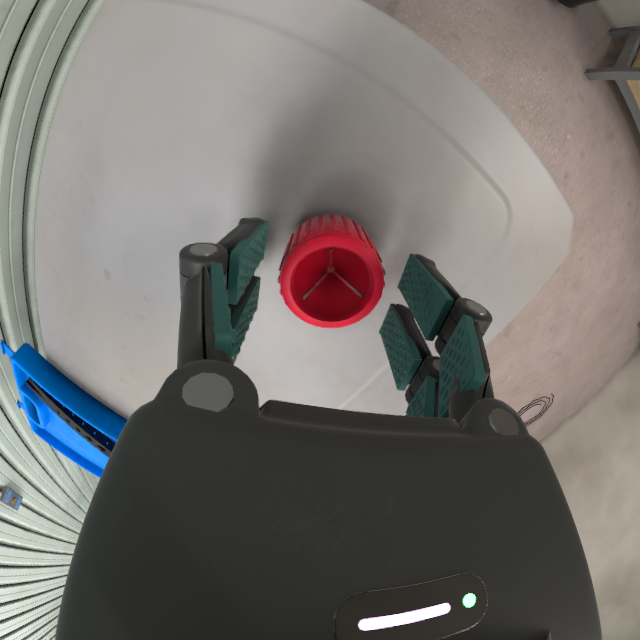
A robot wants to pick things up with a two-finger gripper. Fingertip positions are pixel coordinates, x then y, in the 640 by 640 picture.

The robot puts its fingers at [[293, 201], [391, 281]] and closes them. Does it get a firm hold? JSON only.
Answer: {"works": true}

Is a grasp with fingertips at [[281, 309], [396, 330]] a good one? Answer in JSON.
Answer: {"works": false, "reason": "slips"}

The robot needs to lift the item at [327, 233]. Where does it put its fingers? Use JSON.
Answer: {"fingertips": [[264, 267], [393, 256]]}

